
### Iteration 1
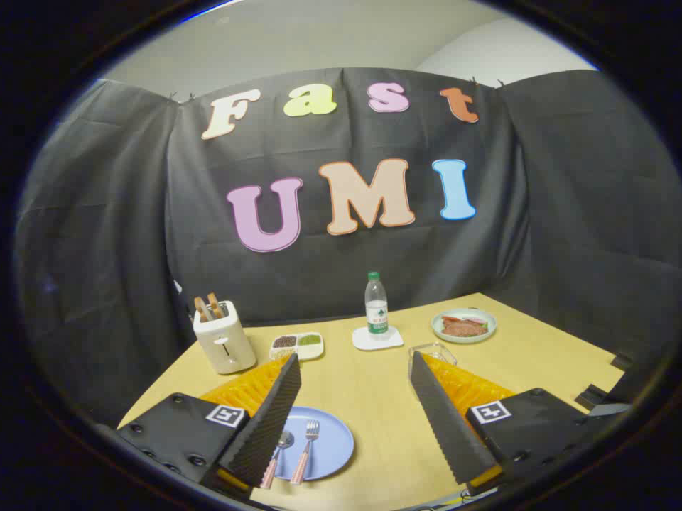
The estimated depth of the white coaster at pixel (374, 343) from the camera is 0.632m.
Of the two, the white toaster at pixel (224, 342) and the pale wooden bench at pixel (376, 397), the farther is the white toaster.
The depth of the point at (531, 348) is 0.409m.
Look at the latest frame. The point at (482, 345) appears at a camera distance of 0.496m.
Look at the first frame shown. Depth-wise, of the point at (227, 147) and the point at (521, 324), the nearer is the point at (521, 324).

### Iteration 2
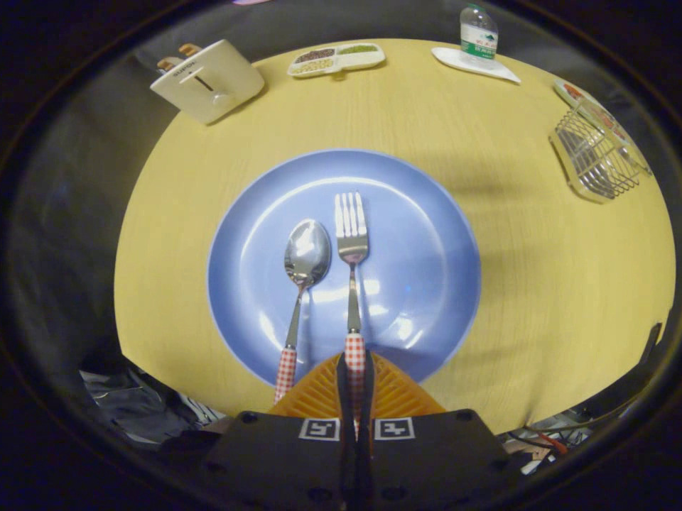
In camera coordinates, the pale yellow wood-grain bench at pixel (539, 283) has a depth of 0.149m.
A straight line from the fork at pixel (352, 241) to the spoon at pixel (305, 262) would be 0.042m long.
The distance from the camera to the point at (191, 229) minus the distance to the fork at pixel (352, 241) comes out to 0.070m.
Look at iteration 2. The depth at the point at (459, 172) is 0.187m.

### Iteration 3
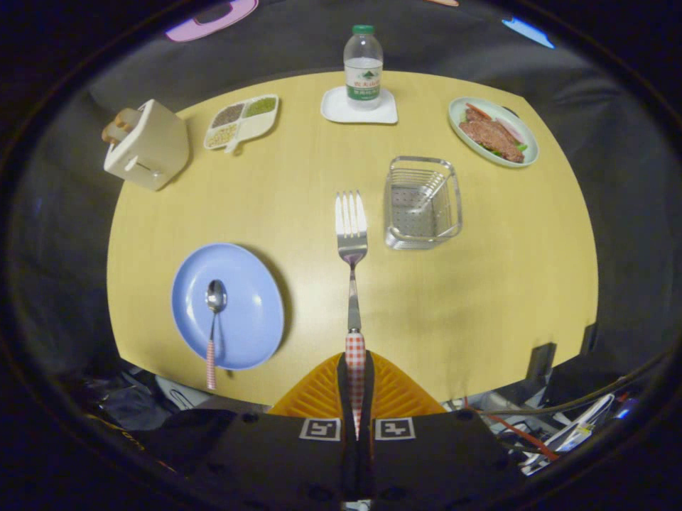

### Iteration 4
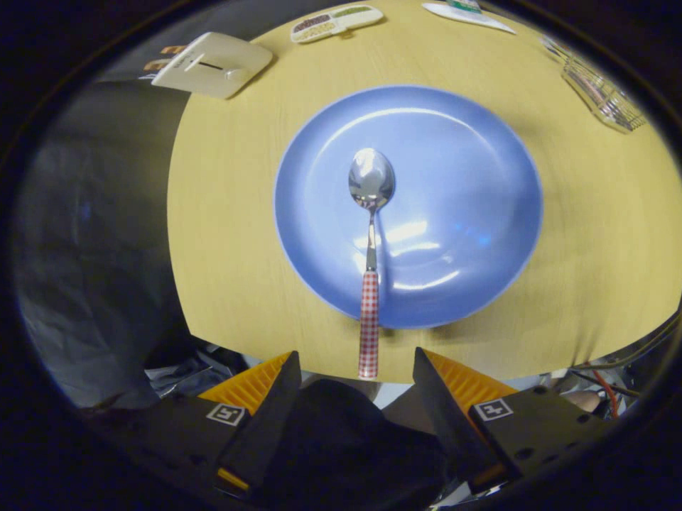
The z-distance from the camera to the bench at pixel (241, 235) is 0.276m.
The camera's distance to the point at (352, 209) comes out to 0.203m.
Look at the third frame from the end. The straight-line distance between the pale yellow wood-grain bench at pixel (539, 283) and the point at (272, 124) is 0.369m.
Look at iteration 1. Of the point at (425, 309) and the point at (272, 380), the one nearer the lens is the point at (272, 380).
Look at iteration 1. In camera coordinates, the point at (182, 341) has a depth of 0.884m.
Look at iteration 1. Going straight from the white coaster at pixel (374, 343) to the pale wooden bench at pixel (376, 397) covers 0.242m.
